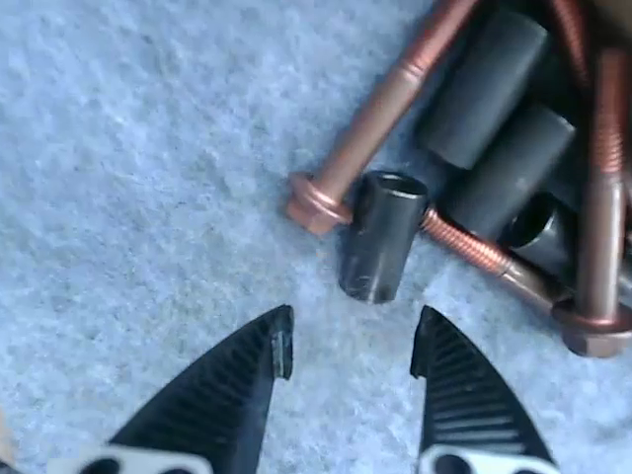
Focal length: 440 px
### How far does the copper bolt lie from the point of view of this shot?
112 mm

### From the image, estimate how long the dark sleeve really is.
37 mm

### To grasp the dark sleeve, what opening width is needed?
18 mm

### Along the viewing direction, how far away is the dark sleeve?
120 mm

